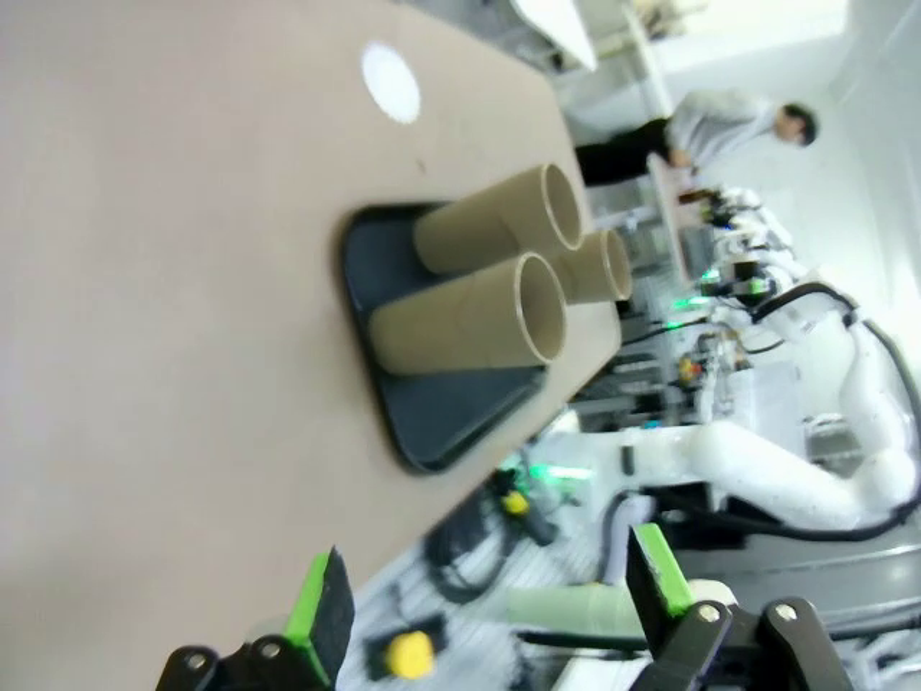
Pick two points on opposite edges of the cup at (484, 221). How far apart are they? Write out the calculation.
Physical span: about 16.9 cm
Opposite edges: (414, 235), (575, 203)
Span in the image = sqrt((575 - 414)^2 + (235 - 203)^2) = 164 px
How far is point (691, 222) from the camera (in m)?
2.301
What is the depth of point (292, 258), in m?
0.408
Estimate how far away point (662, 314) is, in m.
2.278
